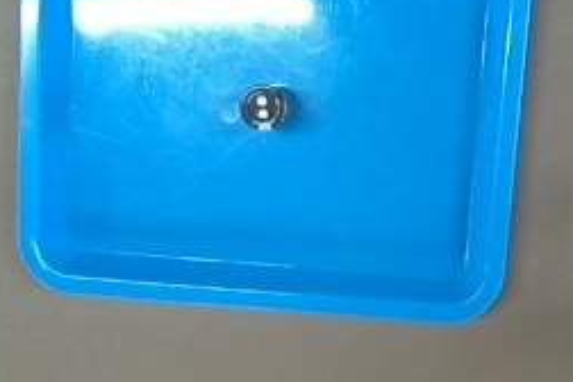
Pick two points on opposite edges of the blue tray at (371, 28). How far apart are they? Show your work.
Physical size ≈ 33.1 cm
Edges: (20, 89), (517, 126)
Size in the image = √((517 - 20)² + (126 - 89)²) = 498 px
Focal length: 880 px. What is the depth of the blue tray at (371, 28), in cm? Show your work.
Depth = focal length × physical size / size in the image = 880 × 33.1 / 498 = 58.5 cm
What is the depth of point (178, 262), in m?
0.62
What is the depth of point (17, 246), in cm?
62.5
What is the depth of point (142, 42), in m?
0.60
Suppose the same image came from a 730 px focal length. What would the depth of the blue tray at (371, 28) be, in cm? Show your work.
Depth = focal length × physical size / size in the image = 730 × 33.1 / 498 = 48.5 cm
